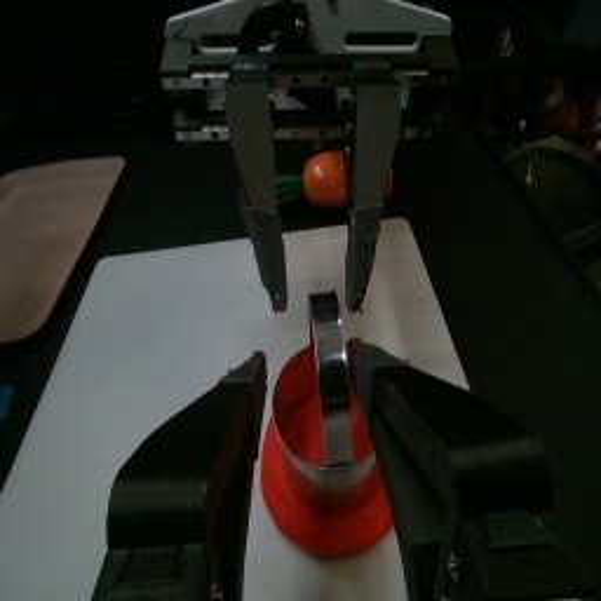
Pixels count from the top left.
Input: Which is farther away in this picture, pixel x=66, y=426 or pixel x=566, y=574?
Output: Pixel x=66, y=426
Input: What is the distance between the camera and pixel x=73, y=494?
Output: Roughly 18.9 centimetres
Input: Estimate the camera's range to pixel x=339, y=360.
Output: Roughly 13.6 centimetres
Input: How far back from the lens is pixel x=512, y=564?
Output: Roughly 6.5 centimetres
Input: From the camera, how far is pixel x=578, y=374?
Output: Roughly 19.8 centimetres
